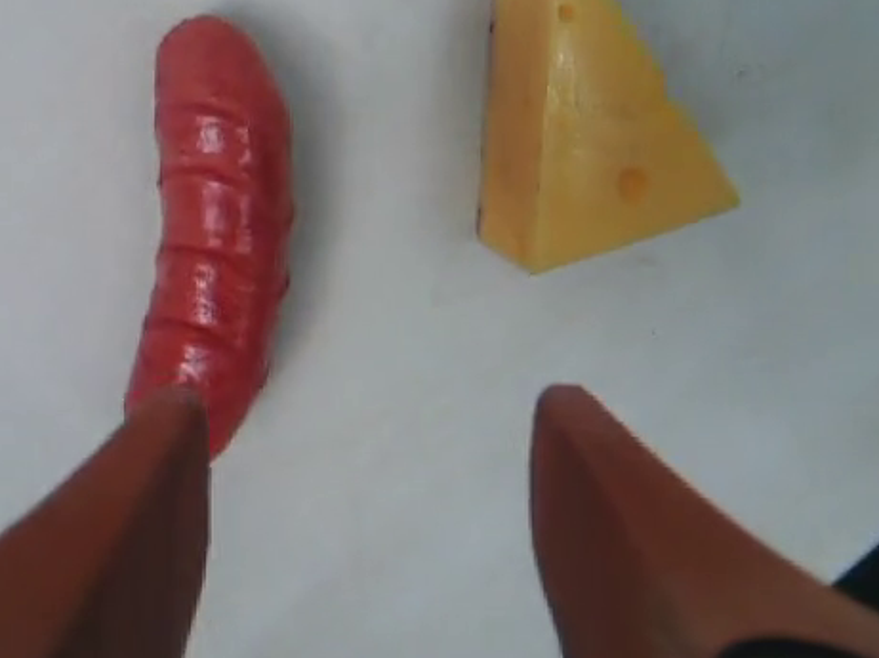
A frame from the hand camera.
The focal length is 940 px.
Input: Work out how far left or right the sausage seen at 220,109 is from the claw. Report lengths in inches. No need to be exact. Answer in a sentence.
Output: Compared with the fingertips, the sausage seen at 220,109 sits off to the side by 1 in left.
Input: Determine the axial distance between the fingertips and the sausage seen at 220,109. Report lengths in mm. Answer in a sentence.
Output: Looking down the gripper's axis, the fingertips are behind the sausage seen at 220,109 by 73 mm.
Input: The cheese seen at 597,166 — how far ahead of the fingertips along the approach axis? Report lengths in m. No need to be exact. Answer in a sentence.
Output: Ignoring sideways offset, the cheese seen at 597,166 is ahead of the fingertips along the tool axis by 0.08 m.
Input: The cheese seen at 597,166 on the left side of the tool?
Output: No
